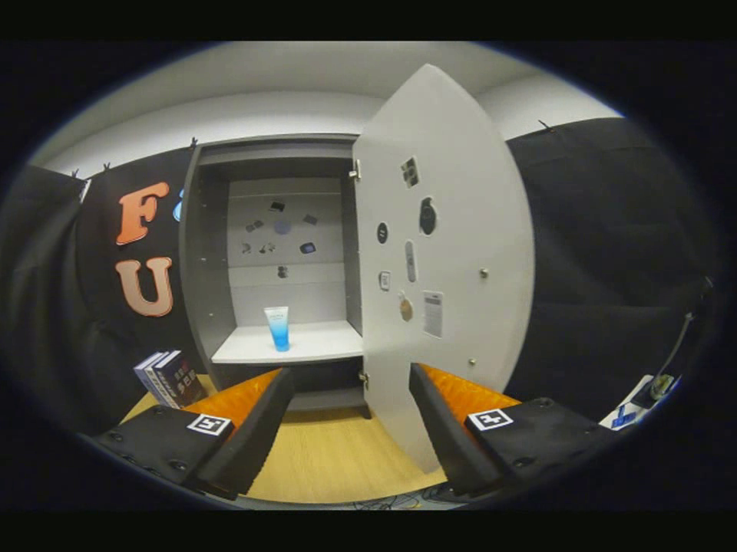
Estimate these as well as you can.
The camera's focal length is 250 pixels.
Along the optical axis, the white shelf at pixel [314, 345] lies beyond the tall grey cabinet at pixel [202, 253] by 11.4 cm.
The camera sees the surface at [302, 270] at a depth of 82.4 cm.
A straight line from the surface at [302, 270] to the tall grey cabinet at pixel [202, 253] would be 35.9 cm long.
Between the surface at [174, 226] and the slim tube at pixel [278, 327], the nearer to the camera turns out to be the slim tube at pixel [278, 327].
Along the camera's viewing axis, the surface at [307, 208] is 81.2 cm out.
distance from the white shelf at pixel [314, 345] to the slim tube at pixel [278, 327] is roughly 12.5 cm
